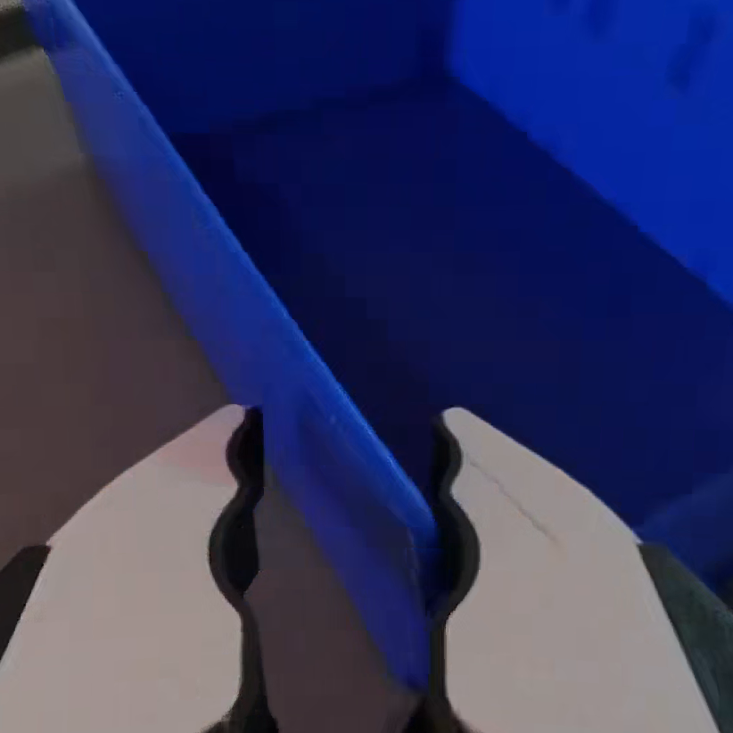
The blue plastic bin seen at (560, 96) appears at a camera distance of 33.5 cm.
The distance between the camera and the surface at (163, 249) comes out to 22.9 cm.
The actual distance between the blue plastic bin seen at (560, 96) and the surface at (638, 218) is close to 6.6 cm.
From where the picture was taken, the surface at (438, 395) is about 24.3 cm away.
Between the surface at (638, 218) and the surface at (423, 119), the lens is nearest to the surface at (638, 218).
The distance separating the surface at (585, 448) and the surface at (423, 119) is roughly 19.8 cm.
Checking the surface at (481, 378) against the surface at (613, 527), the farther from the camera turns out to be the surface at (481, 378).
